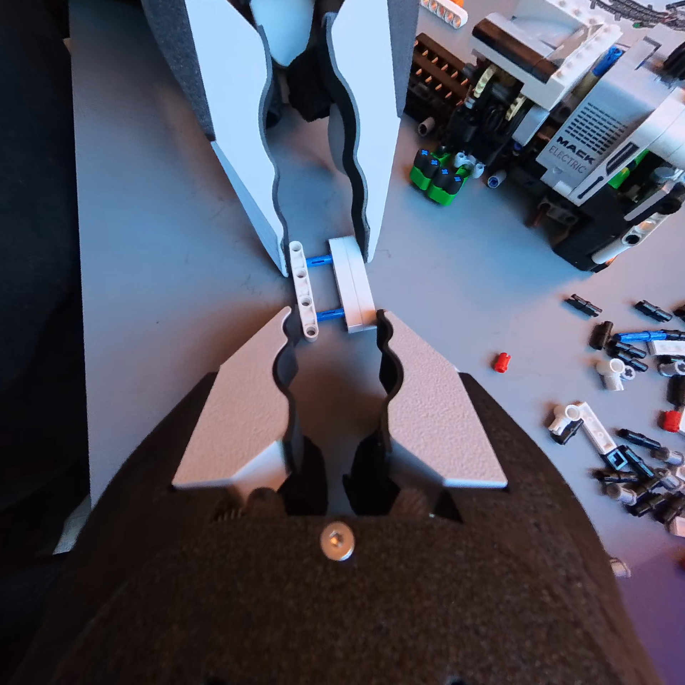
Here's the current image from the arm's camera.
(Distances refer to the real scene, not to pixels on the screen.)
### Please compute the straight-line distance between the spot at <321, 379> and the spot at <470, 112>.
15.8 cm

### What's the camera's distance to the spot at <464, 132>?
15.1 cm

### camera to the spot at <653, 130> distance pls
11.0 cm

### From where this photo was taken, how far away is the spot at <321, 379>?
14.6 cm

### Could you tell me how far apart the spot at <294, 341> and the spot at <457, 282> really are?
9.9 cm

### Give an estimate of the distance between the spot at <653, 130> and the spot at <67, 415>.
30.8 cm

